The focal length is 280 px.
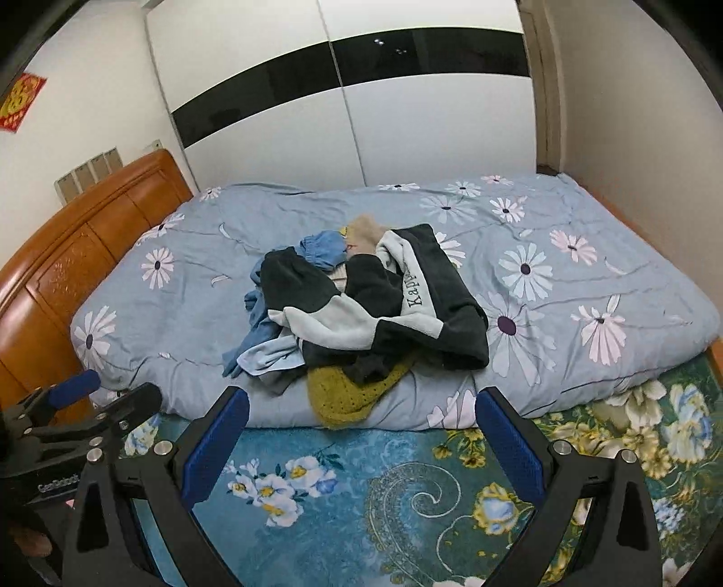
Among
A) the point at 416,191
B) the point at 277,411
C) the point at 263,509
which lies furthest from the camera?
the point at 416,191

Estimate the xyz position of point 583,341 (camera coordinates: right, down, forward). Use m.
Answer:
(0.405, 0.059, 0.385)

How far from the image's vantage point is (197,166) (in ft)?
4.21

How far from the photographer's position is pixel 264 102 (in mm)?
1070

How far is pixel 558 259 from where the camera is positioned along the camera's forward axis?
0.60 meters

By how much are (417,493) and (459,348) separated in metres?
0.24

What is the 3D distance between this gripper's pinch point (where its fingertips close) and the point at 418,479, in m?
0.34

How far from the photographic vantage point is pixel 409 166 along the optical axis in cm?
129.0

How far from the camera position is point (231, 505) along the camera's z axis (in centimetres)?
37.7

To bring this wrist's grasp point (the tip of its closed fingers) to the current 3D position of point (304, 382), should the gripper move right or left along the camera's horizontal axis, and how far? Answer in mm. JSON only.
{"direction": "left", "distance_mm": 107}

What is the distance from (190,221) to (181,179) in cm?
45.5

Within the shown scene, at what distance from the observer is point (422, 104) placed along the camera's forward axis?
1.06m

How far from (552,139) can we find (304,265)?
10.035 ft

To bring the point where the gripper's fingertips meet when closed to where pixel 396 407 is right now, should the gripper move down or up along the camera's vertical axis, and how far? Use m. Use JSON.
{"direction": "down", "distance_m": 0.126}

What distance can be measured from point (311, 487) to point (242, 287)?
0.59m

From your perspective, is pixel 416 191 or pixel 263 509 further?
pixel 416 191

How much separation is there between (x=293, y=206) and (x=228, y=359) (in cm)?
72.5

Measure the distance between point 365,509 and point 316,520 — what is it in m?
0.08

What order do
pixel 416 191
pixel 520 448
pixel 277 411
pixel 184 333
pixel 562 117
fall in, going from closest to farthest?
1. pixel 520 448
2. pixel 277 411
3. pixel 184 333
4. pixel 416 191
5. pixel 562 117

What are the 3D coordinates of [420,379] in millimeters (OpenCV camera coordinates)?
(100, 119, 452)

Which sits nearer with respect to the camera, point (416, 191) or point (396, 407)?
point (396, 407)

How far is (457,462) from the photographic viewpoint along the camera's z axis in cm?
37.4

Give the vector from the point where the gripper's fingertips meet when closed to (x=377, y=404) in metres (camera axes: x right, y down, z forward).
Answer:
(0.025, 0.122, 0.317)

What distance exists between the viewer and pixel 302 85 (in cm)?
101.9

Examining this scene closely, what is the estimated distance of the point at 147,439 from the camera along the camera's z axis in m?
0.50

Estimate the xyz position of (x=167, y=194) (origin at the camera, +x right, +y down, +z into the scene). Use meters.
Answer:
(-0.922, -0.546, 1.003)
